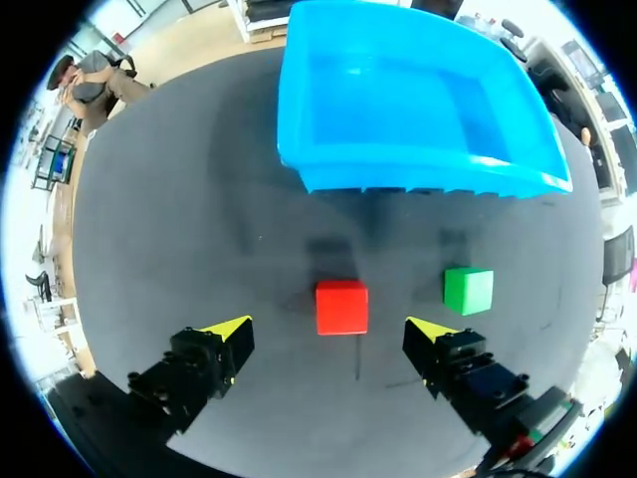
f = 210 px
(1) Tell me if the blue plastic box at (418, 174) is farther away than the surface at (256, 411). Write 1 for yes and 0 for no.
Solution: 0
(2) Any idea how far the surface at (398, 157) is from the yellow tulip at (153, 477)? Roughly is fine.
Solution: Can't see any yellow tulip.
(3) Please report the distance between the lens and the surface at (252, 94). Roughly is fine.
Solution: 15 centimeters.
